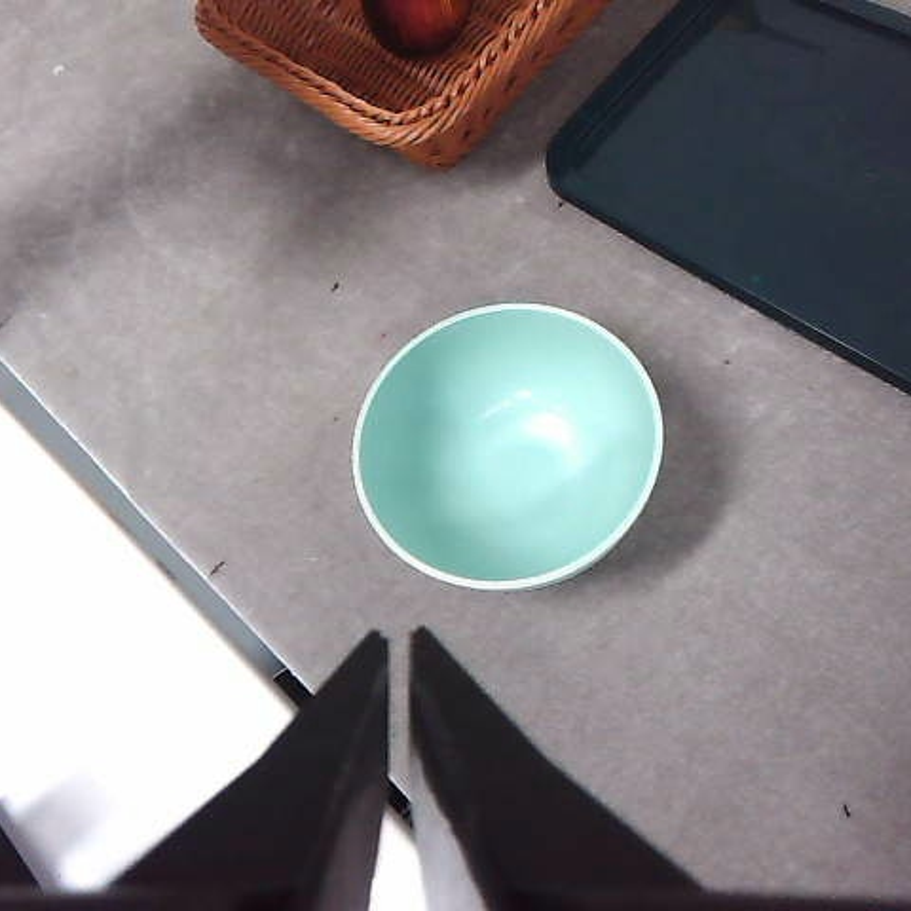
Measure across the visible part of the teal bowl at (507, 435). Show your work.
Physical span: about 11.9 cm
Opposite edges: (353, 446), (661, 446)
Apparent span = 661 - 353 = 308 px
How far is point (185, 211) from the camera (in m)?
0.505
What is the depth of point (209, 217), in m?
0.498
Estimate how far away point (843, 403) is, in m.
0.354
